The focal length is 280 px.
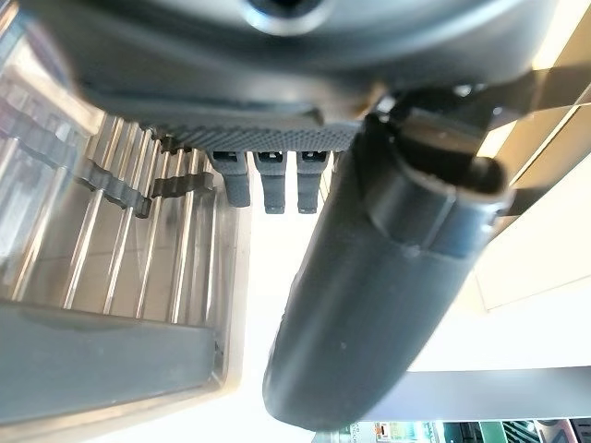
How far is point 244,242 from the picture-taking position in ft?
0.897

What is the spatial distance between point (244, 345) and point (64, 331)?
156mm

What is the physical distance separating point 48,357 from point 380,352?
4.40 inches

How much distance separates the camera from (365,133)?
56 millimetres

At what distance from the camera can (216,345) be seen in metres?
0.215

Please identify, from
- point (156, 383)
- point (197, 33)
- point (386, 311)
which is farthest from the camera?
point (156, 383)

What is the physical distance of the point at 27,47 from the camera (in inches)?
6.65

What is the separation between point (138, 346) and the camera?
0.140 m

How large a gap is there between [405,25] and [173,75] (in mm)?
37

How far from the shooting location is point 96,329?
0.389 ft

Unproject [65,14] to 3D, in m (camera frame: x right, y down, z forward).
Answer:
(-0.034, -0.031, 0.039)

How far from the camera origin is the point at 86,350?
0.367 ft

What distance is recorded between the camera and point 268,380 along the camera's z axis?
0.086 m

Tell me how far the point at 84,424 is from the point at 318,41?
0.464 ft

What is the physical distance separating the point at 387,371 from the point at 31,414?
0.360 ft

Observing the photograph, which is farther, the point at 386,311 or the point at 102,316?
the point at 102,316

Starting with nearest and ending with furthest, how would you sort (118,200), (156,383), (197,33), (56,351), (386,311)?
(197,33) → (386,311) → (56,351) → (156,383) → (118,200)

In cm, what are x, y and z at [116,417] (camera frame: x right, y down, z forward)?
(-7.7, 7.6, 11.4)

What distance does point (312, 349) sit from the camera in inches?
2.76

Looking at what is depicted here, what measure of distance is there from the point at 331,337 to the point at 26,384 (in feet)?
0.323

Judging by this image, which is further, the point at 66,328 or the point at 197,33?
the point at 66,328

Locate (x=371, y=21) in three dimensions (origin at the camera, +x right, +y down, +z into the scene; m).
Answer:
(0.009, -0.030, 0.040)

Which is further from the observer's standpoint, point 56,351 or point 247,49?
point 56,351
